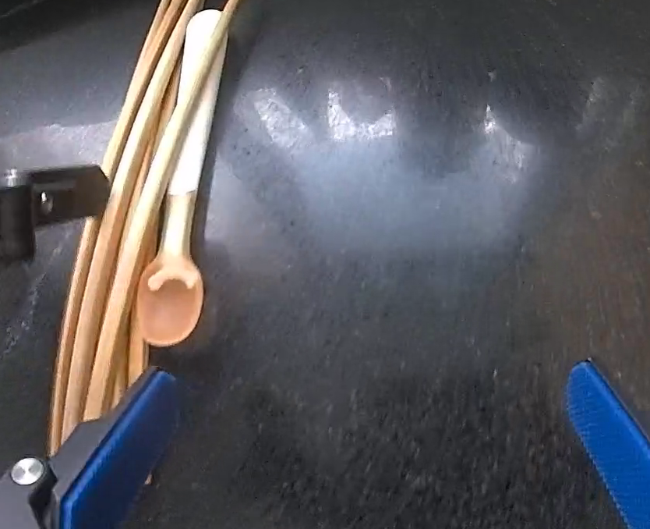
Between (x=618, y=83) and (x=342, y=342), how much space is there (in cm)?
18.3

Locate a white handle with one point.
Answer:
(184, 184)

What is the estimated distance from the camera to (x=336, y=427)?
0.187m

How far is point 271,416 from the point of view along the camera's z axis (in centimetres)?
19.4

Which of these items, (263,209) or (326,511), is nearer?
(326,511)

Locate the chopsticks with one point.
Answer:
[122,223]

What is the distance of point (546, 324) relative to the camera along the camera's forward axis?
17.8 cm

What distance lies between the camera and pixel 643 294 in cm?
17.0

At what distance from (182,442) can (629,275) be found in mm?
208

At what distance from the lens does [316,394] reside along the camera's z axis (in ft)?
0.631

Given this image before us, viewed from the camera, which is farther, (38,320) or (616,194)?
(38,320)

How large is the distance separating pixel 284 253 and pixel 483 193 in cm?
9.0

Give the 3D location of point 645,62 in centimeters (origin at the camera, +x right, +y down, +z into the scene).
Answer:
(16.4, -10.4, 19.2)

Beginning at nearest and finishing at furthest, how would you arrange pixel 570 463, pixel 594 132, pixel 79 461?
pixel 79 461 → pixel 570 463 → pixel 594 132

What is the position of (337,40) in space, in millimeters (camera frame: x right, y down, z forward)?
(4, -117, 232)

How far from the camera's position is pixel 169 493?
0.639 ft

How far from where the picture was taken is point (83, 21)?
0.949 feet

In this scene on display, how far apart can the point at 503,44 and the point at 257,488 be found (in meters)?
0.239

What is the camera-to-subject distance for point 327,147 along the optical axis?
218 millimetres
